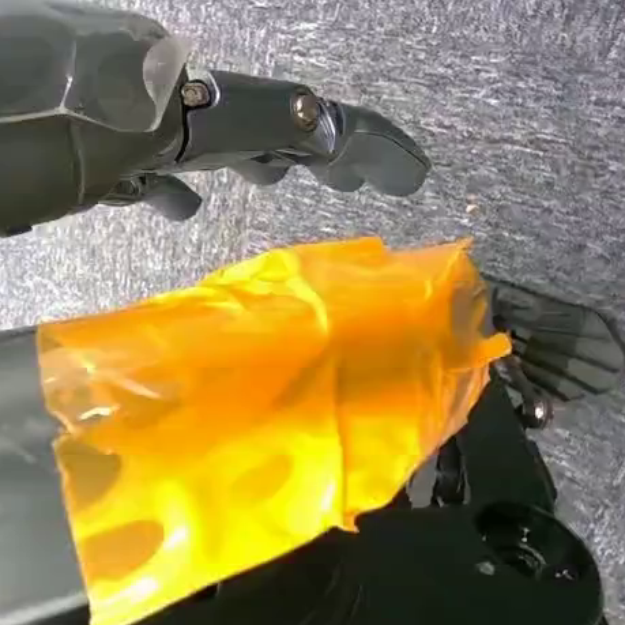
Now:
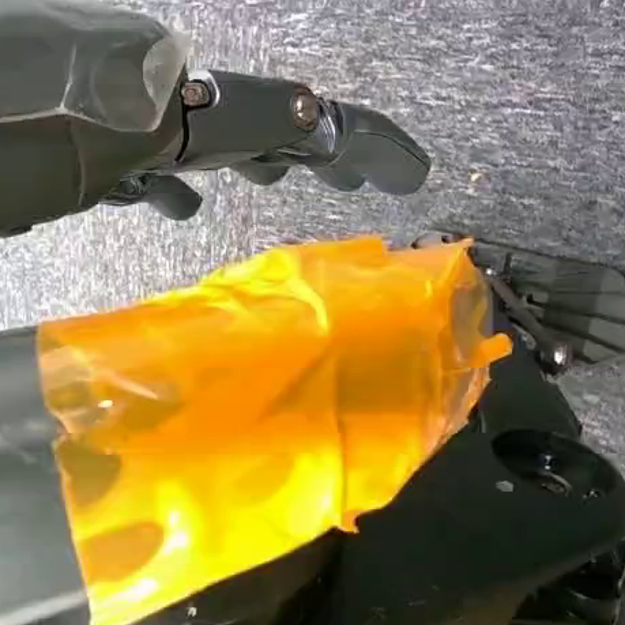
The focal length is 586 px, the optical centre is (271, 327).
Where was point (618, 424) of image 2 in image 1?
[585, 458]
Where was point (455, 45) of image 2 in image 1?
[462, 75]
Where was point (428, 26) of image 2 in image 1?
[437, 53]
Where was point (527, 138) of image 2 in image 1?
[524, 176]
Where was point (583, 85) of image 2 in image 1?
[584, 131]
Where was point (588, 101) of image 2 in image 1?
[587, 148]
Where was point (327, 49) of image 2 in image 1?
[334, 63]
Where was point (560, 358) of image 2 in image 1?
[540, 414]
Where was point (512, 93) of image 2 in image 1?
[514, 130]
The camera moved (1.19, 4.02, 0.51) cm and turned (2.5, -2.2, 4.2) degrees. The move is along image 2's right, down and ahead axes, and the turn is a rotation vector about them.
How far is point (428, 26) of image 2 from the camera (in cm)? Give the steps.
Match in image 1: (437, 53)
Lens distortion: small
With the camera's turn undone = (437, 53) rotated by (-2.5, 2.2, -4.2) degrees = (439, 69)
Shift in y = 69 - 26 = 43 px
Pixels from centre = 69 - 327 = -258 px
Depth = (focal length * move down - pixels from centre * move ahead) / shift = (586 * 4.02 - (-258) * 0.51) / 43 = (2355.72 - (-131.58)) / 43 = 2487.3 / 43 = 57.8 cm
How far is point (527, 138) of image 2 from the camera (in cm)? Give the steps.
Match in image 1: (524, 176)
Lens distortion: small
With the camera's turn undone = (524, 176) rotated by (-2.5, 2.2, -4.2) degrees = (537, 182)
Shift in y = 182 - 138 = 44 px
Pixels from centre = 182 - 327 = -145 px
Depth = (focal length * move down - pixels from centre * move ahead) / shift = (586 * 4.02 - (-145) * 0.51) / 44 = (2355.72 - (-73.95)) / 44 = 2429.67 / 44 = 55.2 cm
